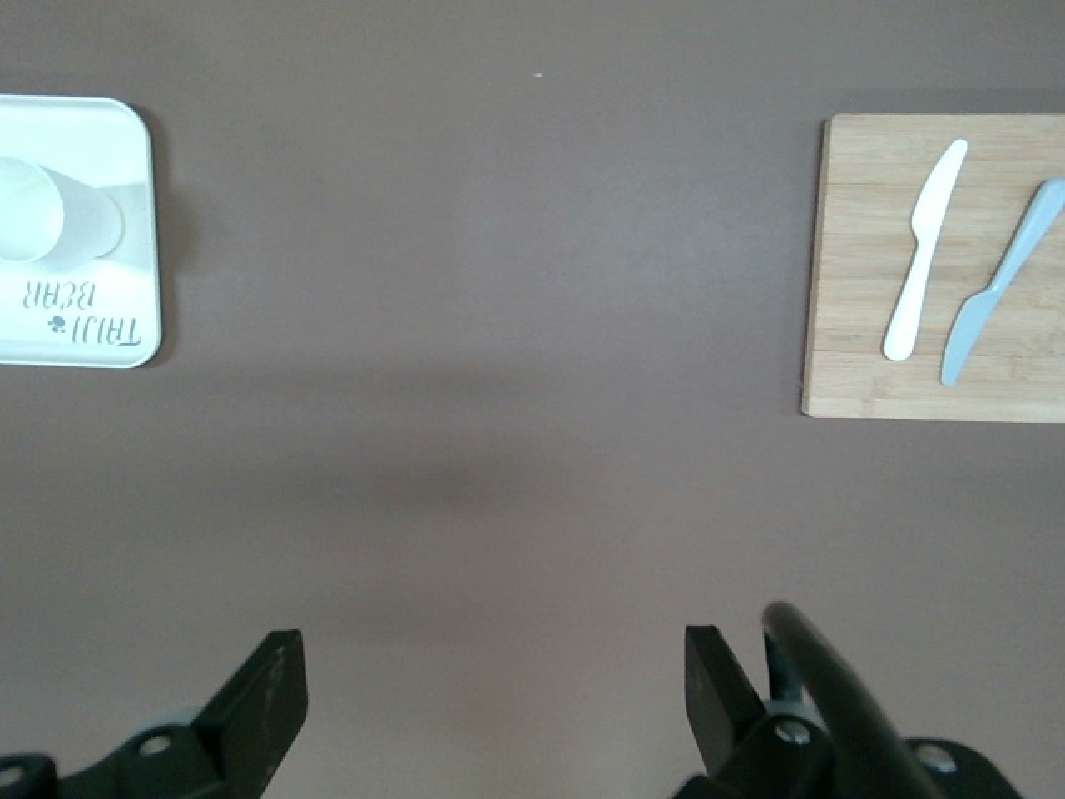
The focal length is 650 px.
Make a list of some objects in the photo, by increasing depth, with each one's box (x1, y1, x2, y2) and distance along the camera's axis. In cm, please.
wooden cutting board: [802, 115, 1065, 423], 49.8 cm
white plastic knife: [882, 140, 968, 361], 50.0 cm
light blue plastic knife: [940, 178, 1065, 386], 51.0 cm
white cup: [0, 156, 123, 263], 54.2 cm
white tray: [0, 95, 161, 368], 55.2 cm

